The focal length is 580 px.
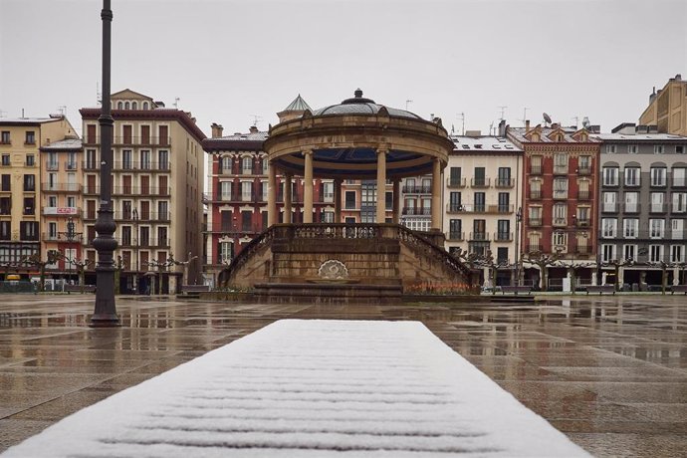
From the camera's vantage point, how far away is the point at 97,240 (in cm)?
1173

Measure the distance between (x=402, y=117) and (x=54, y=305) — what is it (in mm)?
16836

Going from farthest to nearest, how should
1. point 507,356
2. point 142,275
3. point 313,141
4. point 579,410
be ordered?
point 142,275, point 313,141, point 507,356, point 579,410

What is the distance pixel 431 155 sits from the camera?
2903 cm

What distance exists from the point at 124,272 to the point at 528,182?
51.2 m

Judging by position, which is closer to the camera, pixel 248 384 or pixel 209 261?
pixel 248 384

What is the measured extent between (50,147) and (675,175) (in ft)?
258

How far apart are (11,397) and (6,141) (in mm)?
80587

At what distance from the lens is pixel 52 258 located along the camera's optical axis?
196ft

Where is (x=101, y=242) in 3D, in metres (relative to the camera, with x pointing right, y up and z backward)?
(-4.93, -0.27, -11.75)

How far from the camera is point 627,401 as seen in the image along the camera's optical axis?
4996 millimetres

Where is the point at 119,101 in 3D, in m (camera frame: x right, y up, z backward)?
(-27.93, 15.99, -72.12)

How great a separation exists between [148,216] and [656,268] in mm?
63494

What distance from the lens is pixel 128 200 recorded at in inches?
2842

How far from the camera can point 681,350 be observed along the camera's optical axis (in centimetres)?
863

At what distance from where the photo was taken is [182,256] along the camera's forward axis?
75.2m

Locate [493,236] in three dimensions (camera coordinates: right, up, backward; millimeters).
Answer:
(18934, -944, -72938)

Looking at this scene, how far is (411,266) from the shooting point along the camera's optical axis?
87.4ft

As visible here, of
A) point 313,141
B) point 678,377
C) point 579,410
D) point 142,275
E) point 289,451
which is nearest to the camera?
point 289,451

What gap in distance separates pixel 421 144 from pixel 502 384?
76.7 feet

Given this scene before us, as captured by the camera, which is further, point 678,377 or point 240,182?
point 240,182

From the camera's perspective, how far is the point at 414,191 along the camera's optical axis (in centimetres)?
7381

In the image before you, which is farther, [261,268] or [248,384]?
[261,268]
